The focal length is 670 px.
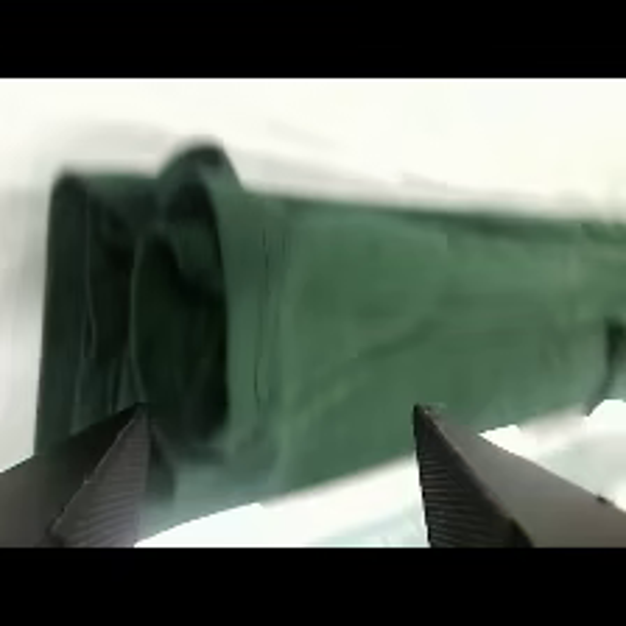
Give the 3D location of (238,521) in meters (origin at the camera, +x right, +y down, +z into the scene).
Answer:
(-0.021, 0.080, 0.273)

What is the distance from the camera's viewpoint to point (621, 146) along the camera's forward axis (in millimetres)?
456

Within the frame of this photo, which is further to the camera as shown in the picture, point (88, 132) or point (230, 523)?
point (230, 523)

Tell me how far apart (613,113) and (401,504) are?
0.285 m

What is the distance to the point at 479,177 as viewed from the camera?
33.9 centimetres

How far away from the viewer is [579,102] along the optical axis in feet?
1.297

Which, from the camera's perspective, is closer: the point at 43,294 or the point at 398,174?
the point at 43,294

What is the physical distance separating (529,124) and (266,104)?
191 millimetres

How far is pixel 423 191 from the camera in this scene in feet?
1.010

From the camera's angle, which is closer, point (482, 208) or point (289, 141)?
point (289, 141)

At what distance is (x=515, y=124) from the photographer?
350mm

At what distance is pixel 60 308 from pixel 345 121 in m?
0.134

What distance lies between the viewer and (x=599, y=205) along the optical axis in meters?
0.455

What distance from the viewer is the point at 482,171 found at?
0.339 metres

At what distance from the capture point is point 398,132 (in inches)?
11.19

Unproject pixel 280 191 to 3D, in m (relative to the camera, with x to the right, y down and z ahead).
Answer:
(-0.004, -0.048, 0.244)

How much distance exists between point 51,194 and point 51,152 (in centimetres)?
1.1

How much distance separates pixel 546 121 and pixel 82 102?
279 millimetres

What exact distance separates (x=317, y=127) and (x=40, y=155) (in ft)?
0.354

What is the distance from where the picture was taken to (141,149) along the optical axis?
201mm

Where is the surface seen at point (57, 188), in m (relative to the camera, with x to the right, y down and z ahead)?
(-0.064, -0.037, 0.182)
